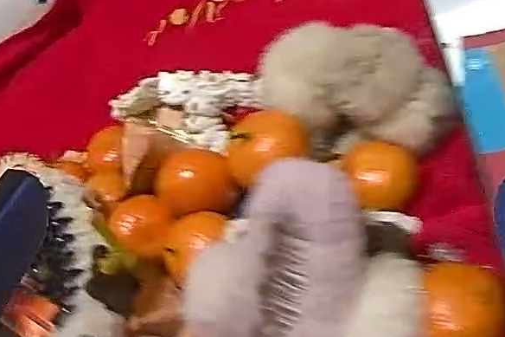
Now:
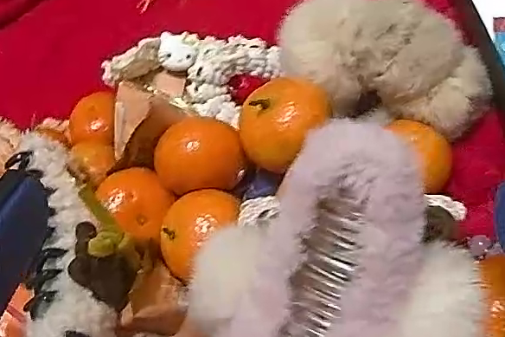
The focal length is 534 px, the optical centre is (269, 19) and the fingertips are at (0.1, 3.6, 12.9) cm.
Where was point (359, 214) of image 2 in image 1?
[306, 234]
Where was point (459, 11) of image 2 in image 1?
[431, 31]
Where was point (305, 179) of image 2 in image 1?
[260, 207]
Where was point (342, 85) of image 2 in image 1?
[317, 113]
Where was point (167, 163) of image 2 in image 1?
[166, 190]
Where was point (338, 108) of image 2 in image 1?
[316, 133]
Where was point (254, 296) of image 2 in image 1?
[232, 302]
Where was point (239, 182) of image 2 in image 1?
[232, 203]
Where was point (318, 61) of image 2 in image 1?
[294, 93]
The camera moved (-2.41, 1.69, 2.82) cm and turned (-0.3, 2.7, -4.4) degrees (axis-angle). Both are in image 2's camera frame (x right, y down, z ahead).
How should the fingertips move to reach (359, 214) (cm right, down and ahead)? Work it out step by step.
In image 1: (306, 234)
Lens distortion: large, but it mostly cancels out here
Without the rotation = (306, 234) rotated by (0.3, -2.7, 4.4) degrees = (264, 232)
Shift in x = 264 - 359 = -95 px
Pixels from centre = 264 - 269 = -5 px
Depth = (focal length * move right - pixels from centre * move ahead) / shift = (534 * (-2.41) - (-5) * 2.82) / (-95) = (-1286.94 - (-14.1)) / (-95) = -1272.84 / (-95) = 13.4 cm
Right of the camera ~ 2.4 cm
Down from the camera ~ 5.2 cm
Offset = (right, down, depth) - fingertips = (2.4, 5.2, 13.4) - (0.1, 3.6, 12.9) = (2.3, 1.6, 0.5) cm
Would the fingertips close on that exact spot? maybe
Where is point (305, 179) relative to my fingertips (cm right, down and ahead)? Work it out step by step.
In image 1: (260, 207)
Lens distortion: small
Without the rotation = (260, 207) rotated by (0.3, -2.7, 4.4) degrees = (221, 202)
Shift in x = 221 - 305 = -84 px
Pixels from centre = 221 - 269 = -48 px
Depth = (focal length * move right - pixels from centre * move ahead) / shift = (534 * (-2.41) - (-48) * 2.82) / (-84) = (-1286.94 - (-135.36)) / (-84) = -1151.58 / (-84) = 13.7 cm
Right of the camera ~ 1.0 cm
Down from the camera ~ 4.3 cm
Offset = (right, down, depth) - fingertips = (1.0, 4.3, 13.7) - (0.1, 3.6, 12.9) = (0.9, 0.7, 0.8) cm
Would the fingertips close on that exact spot? maybe
